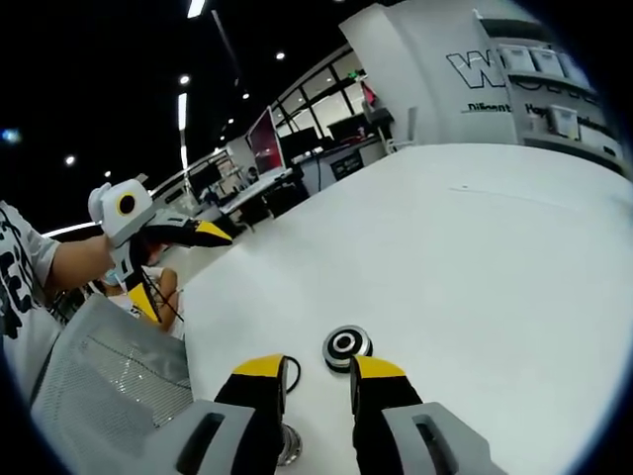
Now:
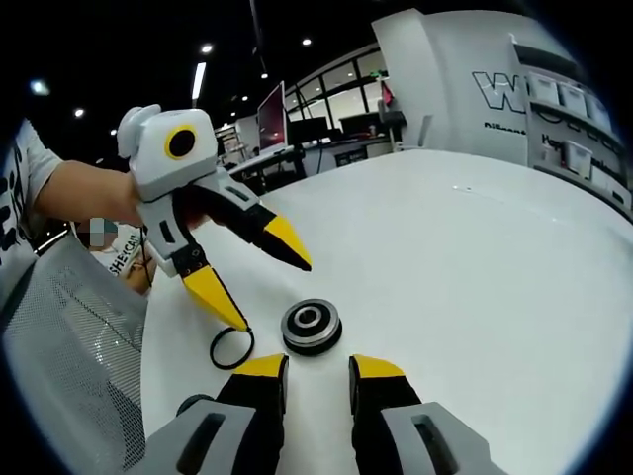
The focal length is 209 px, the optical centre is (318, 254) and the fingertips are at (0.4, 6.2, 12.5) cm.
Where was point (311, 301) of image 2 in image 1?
[344, 328]
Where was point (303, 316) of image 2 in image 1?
[340, 342]
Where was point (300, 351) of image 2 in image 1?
[340, 370]
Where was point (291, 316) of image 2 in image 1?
[330, 342]
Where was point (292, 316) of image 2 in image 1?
[331, 342]
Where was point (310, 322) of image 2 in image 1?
[346, 346]
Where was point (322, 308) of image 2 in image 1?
[355, 333]
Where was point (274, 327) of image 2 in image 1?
[317, 353]
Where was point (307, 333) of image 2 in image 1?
[345, 356]
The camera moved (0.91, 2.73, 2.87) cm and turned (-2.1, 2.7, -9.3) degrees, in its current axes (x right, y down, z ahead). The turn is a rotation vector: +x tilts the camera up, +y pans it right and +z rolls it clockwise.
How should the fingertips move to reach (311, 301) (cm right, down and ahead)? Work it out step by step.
In image 1: (344, 328)
Lens distortion: too large to triangulate
Depth ≈ 15.8 cm
Right of the camera = (x - centre x) × depth / focal length = (311 - 318) × 15.8 / 209 = -0.5 cm
Down from the camera = (y - centre y) × depth / focal length = (301 - 254) × 15.8 / 209 = 3.6 cm
Offset = (right, down, depth) - fingertips = (-0.5, 3.6, 15.8) - (0.4, 6.2, 12.5) = (-0.9, -2.6, 3.3) cm
Between the fingers? no
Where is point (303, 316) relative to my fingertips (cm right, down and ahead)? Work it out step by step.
In image 1: (340, 342)
Lens distortion: too large to triangulate
Depth ≈ 14.5 cm
Right of the camera = (x - centre x) × depth / focal length = (303 - 318) × 14.5 / 209 = -1.0 cm
Down from the camera = (y - centre y) × depth / focal length = (316 - 254) × 14.5 / 209 = 4.3 cm
Offset = (right, down, depth) - fingertips = (-1.0, 4.3, 14.5) - (0.4, 6.2, 12.5) = (-1.4, -1.9, 2.0) cm
Between the fingers? no
